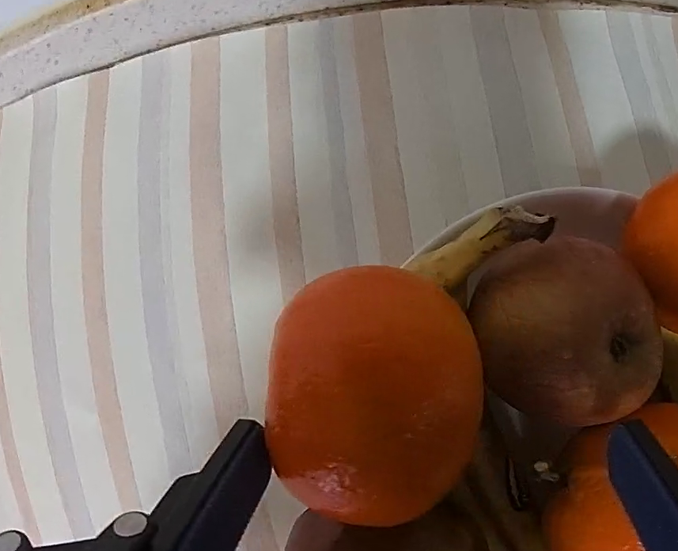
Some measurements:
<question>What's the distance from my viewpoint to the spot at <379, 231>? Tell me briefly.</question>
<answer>Roughly 20.7 centimetres from the viewpoint.</answer>
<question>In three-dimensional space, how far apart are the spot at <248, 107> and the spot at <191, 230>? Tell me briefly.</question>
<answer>They're about 6.3 centimetres apart.</answer>
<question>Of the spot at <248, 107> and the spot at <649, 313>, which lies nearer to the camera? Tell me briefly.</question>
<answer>Closer: the spot at <649, 313></answer>
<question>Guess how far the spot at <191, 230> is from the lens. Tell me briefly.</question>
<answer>Close to 21.3 centimetres.</answer>
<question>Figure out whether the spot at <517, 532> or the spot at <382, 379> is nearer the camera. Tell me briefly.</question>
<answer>Should be the spot at <382, 379>.</answer>
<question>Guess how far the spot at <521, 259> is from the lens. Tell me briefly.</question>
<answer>I'd estimate 13.6 centimetres.</answer>
